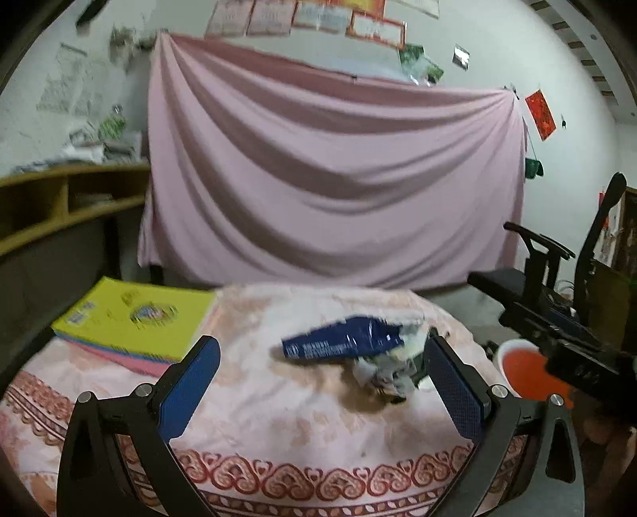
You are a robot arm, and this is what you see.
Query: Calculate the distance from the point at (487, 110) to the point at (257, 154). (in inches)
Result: 47.4
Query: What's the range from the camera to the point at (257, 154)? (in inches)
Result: 32.8
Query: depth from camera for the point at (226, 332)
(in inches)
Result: 9.5
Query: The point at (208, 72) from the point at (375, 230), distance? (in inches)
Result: 38.6
